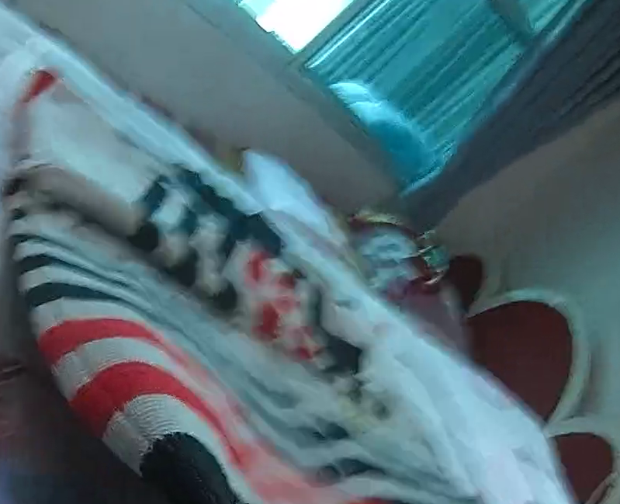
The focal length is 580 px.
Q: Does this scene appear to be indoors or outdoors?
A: Indoors
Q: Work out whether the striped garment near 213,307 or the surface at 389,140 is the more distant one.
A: surface at 389,140
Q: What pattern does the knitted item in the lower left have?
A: It has stripes in red, black and a pale colour.
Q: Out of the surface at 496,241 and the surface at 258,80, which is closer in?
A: surface at 258,80
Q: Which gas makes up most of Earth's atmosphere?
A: Nitrogen makes up most of Earth's atmosphere.
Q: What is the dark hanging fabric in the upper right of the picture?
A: It is a curtain.
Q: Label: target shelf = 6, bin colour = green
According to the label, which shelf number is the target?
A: Shelf 6
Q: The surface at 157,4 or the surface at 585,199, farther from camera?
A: surface at 585,199
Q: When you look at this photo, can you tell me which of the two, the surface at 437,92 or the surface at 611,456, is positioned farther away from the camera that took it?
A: surface at 437,92
